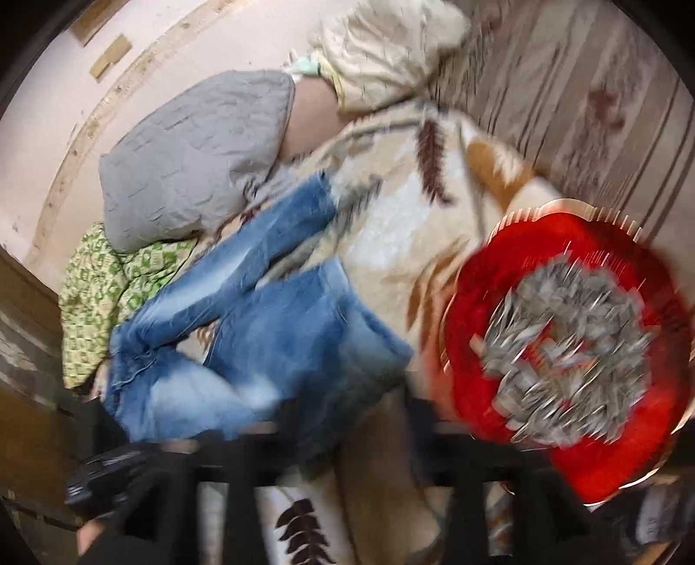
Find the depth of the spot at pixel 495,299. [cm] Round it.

It's roughly 18 centimetres from the lens.

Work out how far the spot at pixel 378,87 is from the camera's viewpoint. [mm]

Maybe 416 millimetres.

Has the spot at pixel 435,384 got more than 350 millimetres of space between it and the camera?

No.

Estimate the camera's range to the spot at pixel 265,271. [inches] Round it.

Looks like 13 inches.

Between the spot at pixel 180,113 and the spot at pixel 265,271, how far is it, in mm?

Somewhere around 453 millimetres.

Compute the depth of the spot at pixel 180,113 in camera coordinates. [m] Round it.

Somewhere near 0.37 metres.

